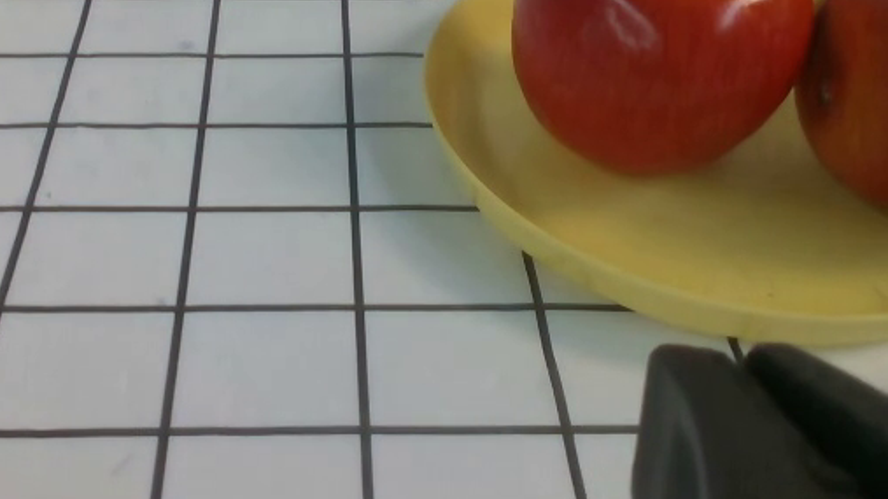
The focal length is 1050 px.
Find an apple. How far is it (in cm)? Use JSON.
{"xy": [664, 25], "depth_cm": 26.6}
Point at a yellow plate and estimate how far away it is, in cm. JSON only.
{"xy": [750, 247], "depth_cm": 29.4}
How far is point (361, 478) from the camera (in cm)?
24.3
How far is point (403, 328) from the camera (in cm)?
27.6
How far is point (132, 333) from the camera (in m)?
0.28
